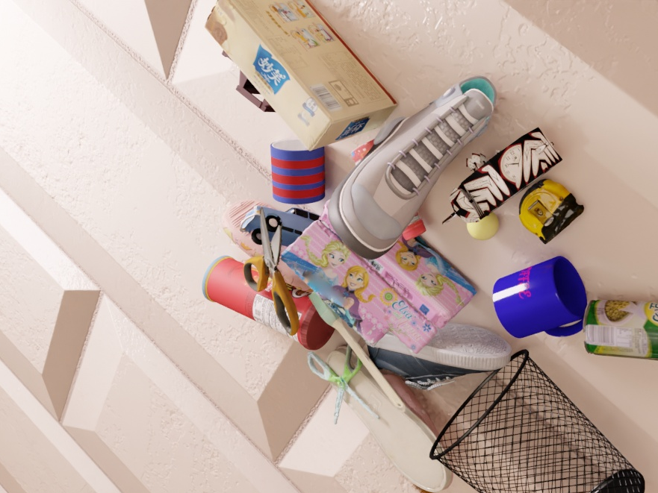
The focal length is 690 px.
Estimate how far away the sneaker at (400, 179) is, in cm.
75.5
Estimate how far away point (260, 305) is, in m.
1.038
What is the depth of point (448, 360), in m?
0.906
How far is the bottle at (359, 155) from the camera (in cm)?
90.2
